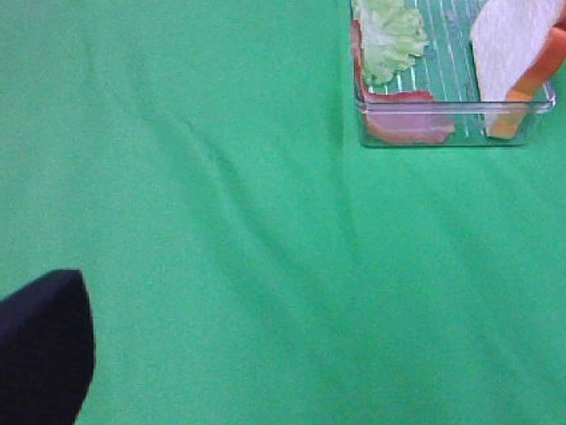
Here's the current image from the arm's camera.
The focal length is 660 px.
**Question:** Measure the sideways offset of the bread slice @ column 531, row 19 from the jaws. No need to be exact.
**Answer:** 12 cm right

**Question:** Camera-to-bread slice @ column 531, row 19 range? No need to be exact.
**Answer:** 42 cm

